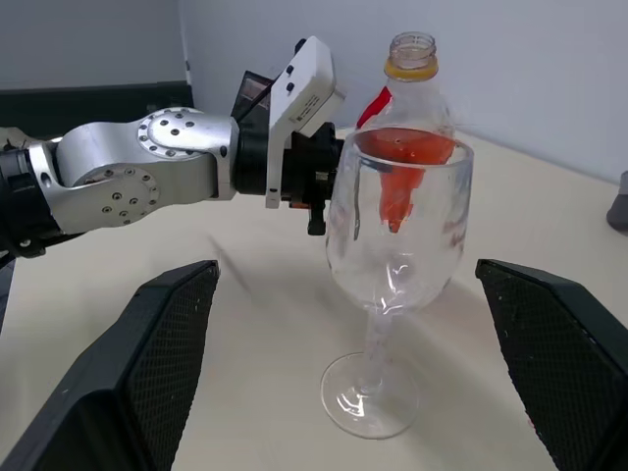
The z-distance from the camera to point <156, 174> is 0.250 m.
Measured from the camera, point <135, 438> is 0.061 m away.
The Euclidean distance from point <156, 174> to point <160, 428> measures 0.209 m.
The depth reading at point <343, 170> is 0.187 m.
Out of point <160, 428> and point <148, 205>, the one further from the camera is point <148, 205>.
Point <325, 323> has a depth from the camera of 0.330 m.
